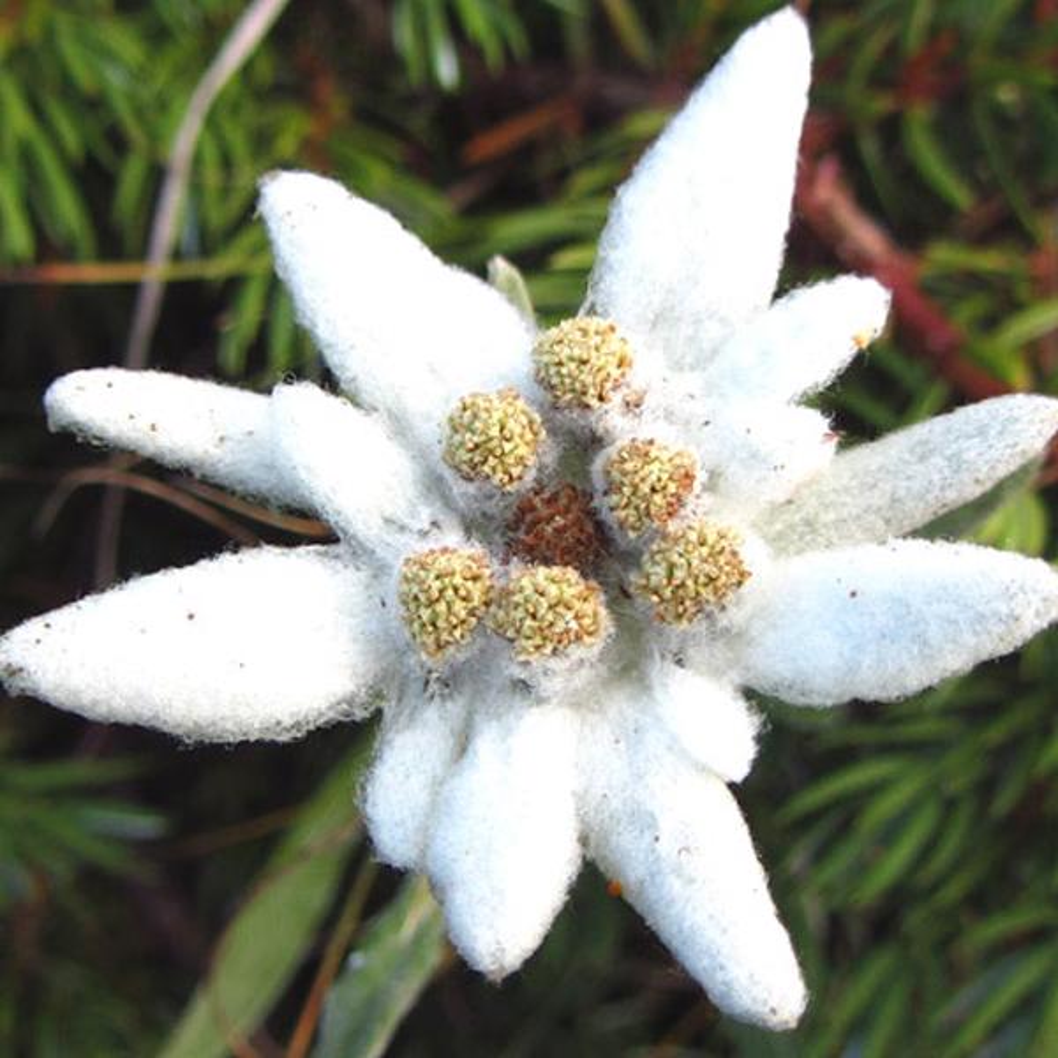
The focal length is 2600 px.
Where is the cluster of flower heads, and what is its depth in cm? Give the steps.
Position in the image: (575, 521)
Edge pixels: (441, 662), (632, 348)
Size in the image = √((632 − 441)² + (662 − 348)²) = 368 px
True size ≈ 1.8 cm
Depth = focal length × true size / size in the image = 2600 × 1.8 / 368 = 12.7 cm
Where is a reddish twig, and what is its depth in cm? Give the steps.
Position in the image: (889, 272)
Edge pixels: (803, 164), (984, 397)
Size in the image = √((984 − 803)² + (397 − 164)²) = 295 px
True size ≈ 1.8 cm
Depth = focal length × true size / size in the image = 2600 × 1.8 / 295 = 15.9 cm
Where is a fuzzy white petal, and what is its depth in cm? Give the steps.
Position in the image: (709, 201)
Edge pixels: (649, 339), (794, 11)
Size in the image = √((794 − 649)² + (339 − 11)²) = 359 px
True size ≈ 1.8 cm
Depth = focal length × true size / size in the image = 2600 × 1.8 / 359 = 13.0 cm
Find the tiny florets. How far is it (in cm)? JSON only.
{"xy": [692, 572], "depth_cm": 12.2}
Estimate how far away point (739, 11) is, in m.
0.172
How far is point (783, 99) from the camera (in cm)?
13.4
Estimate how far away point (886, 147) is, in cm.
17.5
